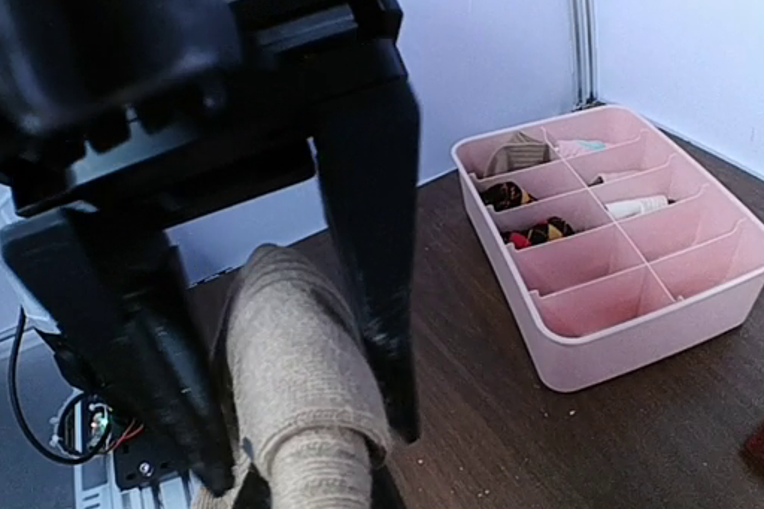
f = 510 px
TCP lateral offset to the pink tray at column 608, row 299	243 mm right
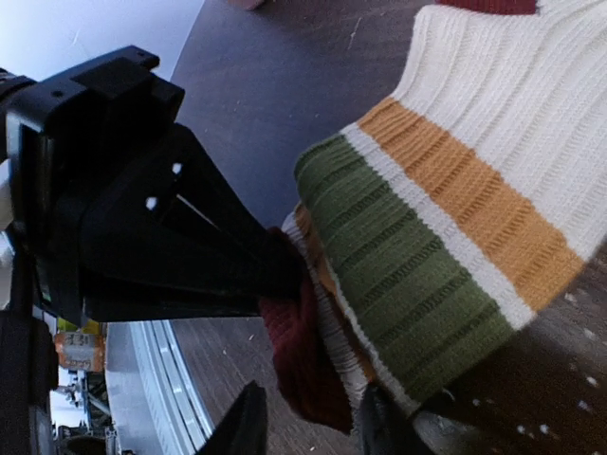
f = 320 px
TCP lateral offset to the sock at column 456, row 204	40 mm right
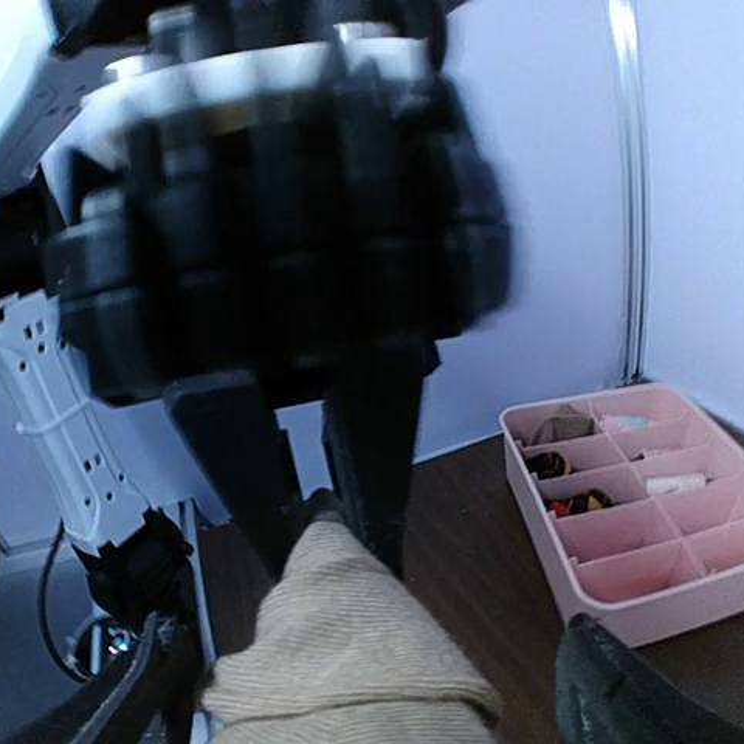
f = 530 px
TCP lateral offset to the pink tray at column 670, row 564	264 mm right
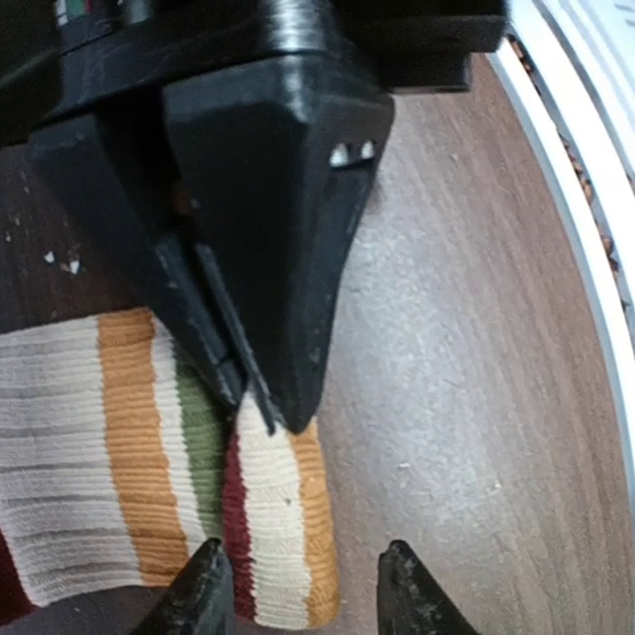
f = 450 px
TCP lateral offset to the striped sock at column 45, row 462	74 mm left
